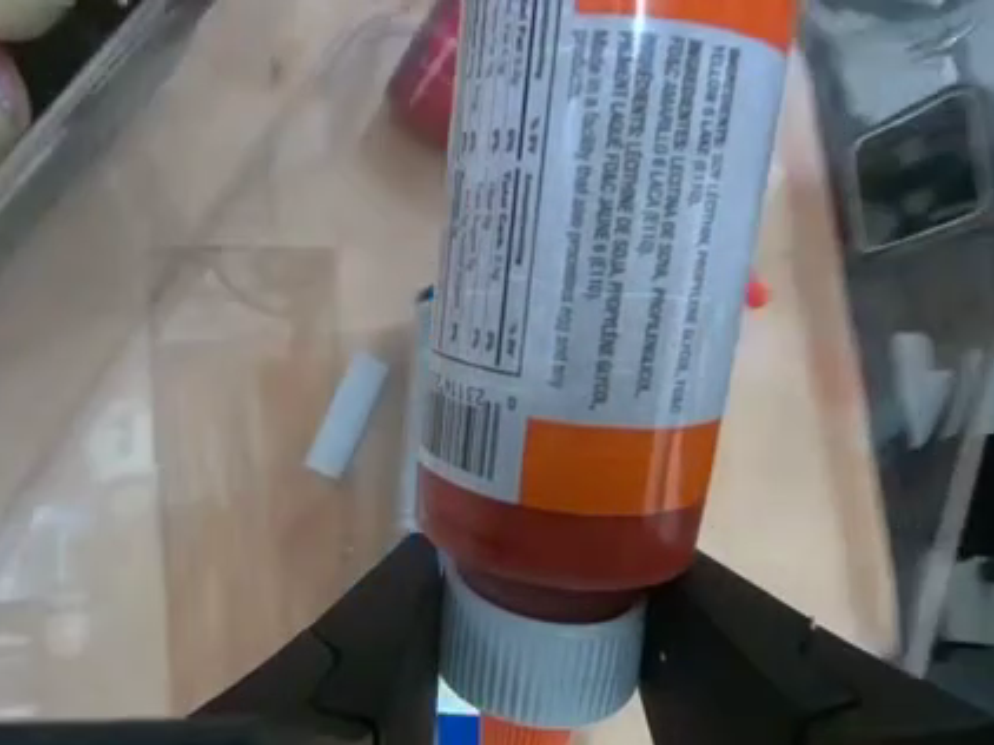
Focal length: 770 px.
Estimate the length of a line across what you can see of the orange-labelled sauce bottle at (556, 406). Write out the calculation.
Physical size ≈ 3.4 cm
Endpoints: (423, 392), (716, 424)
Size in the image = sqrt((716 - 423)^2 + (424 - 392)^2) = 295 px
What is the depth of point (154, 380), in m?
0.18
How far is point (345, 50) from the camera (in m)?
0.22
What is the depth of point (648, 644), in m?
0.09
